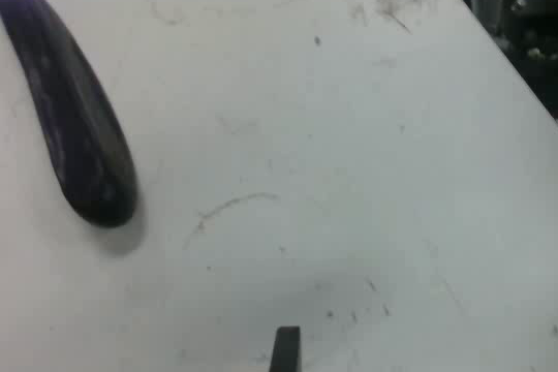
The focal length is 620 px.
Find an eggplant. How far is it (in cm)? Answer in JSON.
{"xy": [78, 141], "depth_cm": 35.4}
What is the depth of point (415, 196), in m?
0.375
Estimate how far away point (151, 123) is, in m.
0.397
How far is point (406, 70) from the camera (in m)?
0.382
